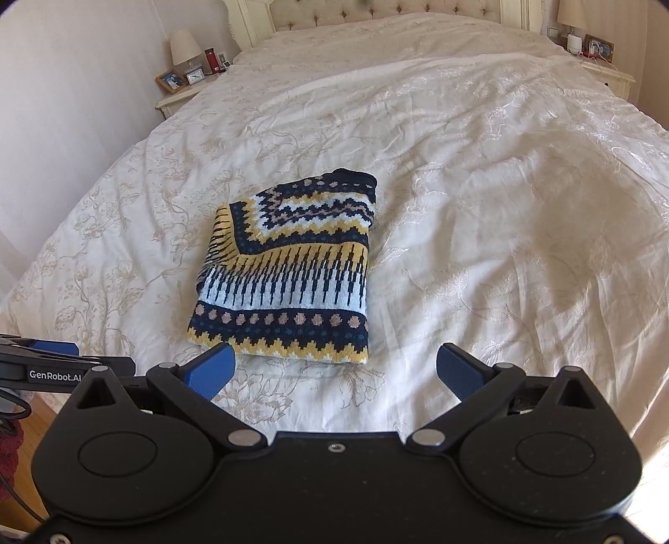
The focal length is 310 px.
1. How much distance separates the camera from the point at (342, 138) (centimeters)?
Roughly 57.9 cm.
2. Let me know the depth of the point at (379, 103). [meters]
The depth is 0.631 m.
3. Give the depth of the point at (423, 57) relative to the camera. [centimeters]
About 91.0 cm from the camera.
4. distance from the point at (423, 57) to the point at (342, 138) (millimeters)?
Close to 686 mm.
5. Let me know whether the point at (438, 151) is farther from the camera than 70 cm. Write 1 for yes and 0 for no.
0
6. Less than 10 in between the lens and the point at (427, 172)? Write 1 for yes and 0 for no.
0
